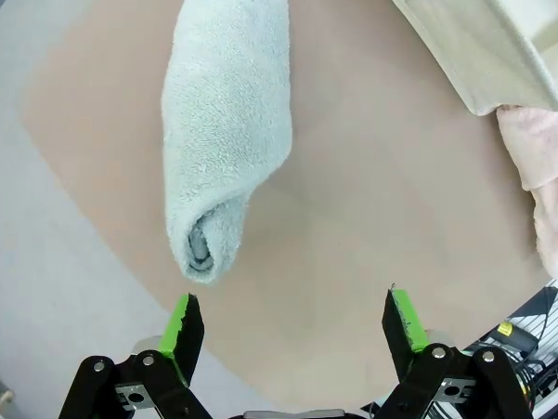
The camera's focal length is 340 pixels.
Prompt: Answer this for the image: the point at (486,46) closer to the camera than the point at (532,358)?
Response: Yes.

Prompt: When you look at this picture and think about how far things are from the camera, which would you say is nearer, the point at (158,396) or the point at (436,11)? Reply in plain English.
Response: Closer: the point at (158,396)

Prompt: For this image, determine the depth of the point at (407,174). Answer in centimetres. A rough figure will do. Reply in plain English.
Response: Roughly 31 centimetres.

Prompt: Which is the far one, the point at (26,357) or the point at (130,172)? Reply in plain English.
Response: Looks like the point at (26,357).

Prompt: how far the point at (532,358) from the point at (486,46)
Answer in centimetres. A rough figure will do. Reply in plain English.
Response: About 75 centimetres apart.

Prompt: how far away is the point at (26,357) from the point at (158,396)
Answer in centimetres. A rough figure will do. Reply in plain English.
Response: I get 54 centimetres.

